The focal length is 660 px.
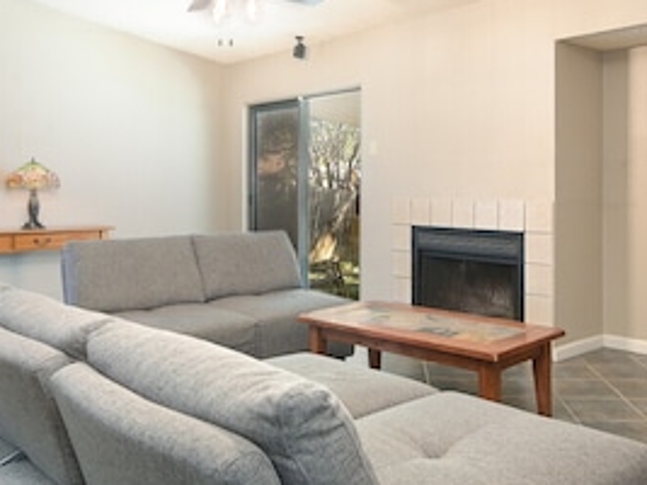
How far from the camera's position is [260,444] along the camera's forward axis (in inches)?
42.4

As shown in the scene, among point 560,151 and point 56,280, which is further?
point 56,280

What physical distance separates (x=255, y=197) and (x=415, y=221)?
2361 mm

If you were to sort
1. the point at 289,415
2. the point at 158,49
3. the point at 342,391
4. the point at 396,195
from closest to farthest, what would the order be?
the point at 289,415, the point at 342,391, the point at 396,195, the point at 158,49

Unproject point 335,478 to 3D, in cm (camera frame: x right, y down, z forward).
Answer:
(2, 37, 110)

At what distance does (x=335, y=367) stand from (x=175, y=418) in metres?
1.57

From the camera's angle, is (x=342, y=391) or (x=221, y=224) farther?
(x=221, y=224)

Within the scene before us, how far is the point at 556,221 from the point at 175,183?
12.9ft

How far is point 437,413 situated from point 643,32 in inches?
118

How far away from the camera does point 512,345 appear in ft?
9.54

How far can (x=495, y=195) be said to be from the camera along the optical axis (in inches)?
179

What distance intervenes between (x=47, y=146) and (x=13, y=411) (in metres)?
4.65

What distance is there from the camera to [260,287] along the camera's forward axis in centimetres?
447

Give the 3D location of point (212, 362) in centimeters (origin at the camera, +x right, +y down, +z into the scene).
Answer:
(-21, 22, 128)

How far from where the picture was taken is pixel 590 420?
3223 mm

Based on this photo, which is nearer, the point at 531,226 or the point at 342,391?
the point at 342,391

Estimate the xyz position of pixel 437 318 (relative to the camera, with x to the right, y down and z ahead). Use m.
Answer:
(0.61, 0.39, 3.49)

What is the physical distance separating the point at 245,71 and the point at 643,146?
13.0ft

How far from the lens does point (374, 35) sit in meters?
5.35

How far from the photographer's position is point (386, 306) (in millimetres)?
3832

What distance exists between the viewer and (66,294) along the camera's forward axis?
3807mm

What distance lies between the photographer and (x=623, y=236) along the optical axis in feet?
14.9

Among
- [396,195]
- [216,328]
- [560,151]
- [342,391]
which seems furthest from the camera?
[396,195]
